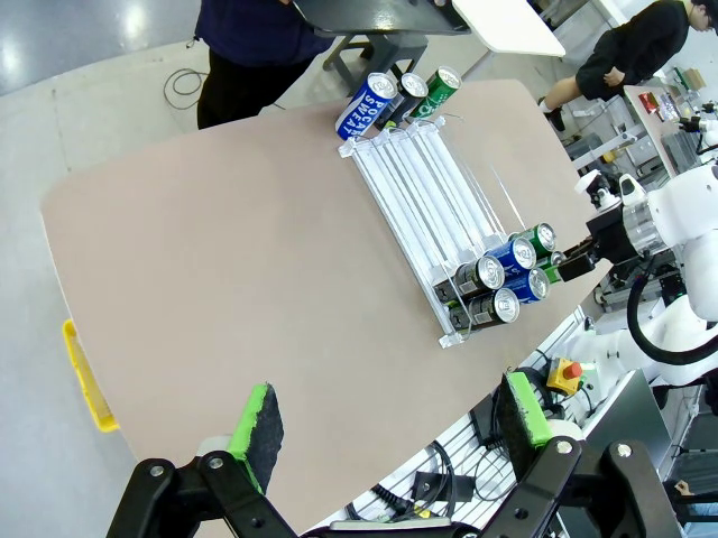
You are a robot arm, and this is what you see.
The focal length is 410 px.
[request] Would the near-end cans at (505, 281) be more than 1500 millimeters from the camera in this shot?
[1] No [2] Yes
[reply] 1
[request] Estimate depth: the person at (252, 34).
[1] 668 millimeters [2] 1163 millimeters
[reply] 1
[request] In this picture, how far from the camera is pixel (518, 340)?
[1] 740 millimeters [2] 1067 millimeters
[reply] 1
[request] What is the distance between the camera and pixel (597, 436)?
[1] 2765 millimeters [2] 1580 millimeters [3] 903 millimeters
[reply] 3
[request] From the viewpoint of this shot, is pixel (28, 251) under 400 millimeters away?
[1] Yes [2] No
[reply] 2
